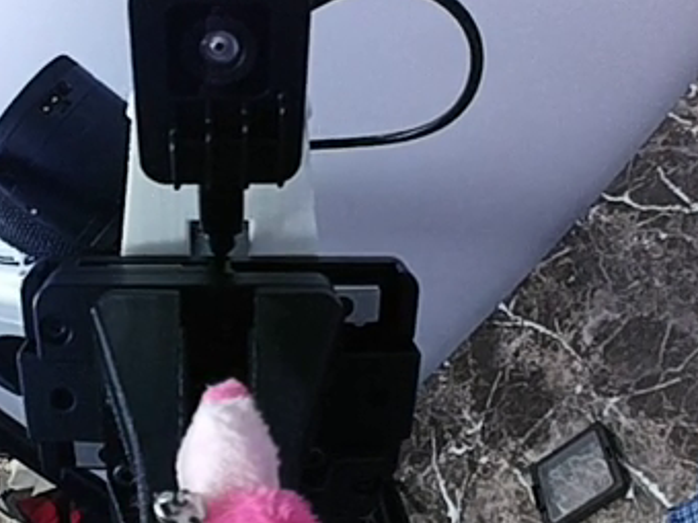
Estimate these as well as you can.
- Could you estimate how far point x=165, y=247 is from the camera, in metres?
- approx. 0.176 m
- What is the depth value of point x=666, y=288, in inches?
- approx. 22.2 in
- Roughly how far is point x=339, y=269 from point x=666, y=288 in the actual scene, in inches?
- approx. 18.5 in
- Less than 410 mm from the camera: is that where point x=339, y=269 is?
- yes
